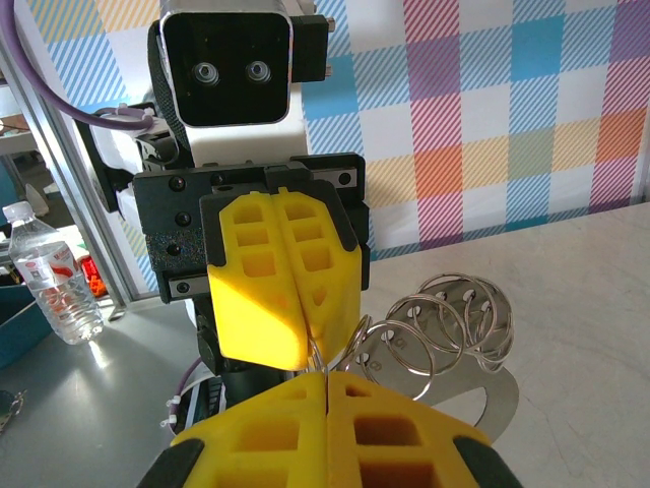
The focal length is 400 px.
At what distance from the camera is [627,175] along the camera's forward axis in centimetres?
77.1

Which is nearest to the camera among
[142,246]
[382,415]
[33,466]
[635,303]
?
[382,415]

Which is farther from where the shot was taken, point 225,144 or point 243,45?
point 225,144

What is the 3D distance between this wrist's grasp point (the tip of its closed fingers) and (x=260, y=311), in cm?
3.0

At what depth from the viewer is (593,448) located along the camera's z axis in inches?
13.68

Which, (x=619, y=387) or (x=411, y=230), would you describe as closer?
(x=619, y=387)

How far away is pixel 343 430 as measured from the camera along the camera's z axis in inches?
2.60

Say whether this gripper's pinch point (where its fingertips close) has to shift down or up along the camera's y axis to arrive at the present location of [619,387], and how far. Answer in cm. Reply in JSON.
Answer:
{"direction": "down", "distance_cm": 10.8}

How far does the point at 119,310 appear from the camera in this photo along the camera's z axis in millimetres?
700

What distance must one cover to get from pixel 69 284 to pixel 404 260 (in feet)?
1.755

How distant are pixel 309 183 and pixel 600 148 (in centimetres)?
80.0

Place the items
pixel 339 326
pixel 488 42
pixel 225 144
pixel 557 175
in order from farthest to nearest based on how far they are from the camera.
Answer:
pixel 557 175 > pixel 488 42 > pixel 225 144 > pixel 339 326

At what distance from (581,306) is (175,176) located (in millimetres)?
542

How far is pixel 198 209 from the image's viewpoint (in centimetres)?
16.5

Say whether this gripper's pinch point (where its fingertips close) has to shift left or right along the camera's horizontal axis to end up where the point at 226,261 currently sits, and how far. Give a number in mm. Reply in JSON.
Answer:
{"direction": "left", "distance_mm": 30}

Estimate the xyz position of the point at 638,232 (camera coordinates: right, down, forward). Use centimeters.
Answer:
(52.1, -2.2, 64.7)

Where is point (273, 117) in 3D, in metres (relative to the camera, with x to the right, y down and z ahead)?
(-0.018, -0.050, 0.156)

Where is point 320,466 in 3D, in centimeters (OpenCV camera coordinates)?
(0.0, 3.2, 5.7)

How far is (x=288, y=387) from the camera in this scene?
0.270 feet

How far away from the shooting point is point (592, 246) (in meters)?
0.632

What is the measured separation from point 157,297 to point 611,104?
0.886 meters

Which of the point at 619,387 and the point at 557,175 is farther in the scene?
the point at 557,175

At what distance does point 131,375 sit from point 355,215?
1.589 ft

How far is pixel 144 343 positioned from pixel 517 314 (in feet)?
1.754

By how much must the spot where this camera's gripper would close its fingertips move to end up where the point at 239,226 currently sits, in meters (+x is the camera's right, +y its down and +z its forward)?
(-0.028, -0.041, 0.040)

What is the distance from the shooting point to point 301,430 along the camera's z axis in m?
0.068

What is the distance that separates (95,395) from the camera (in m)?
0.516
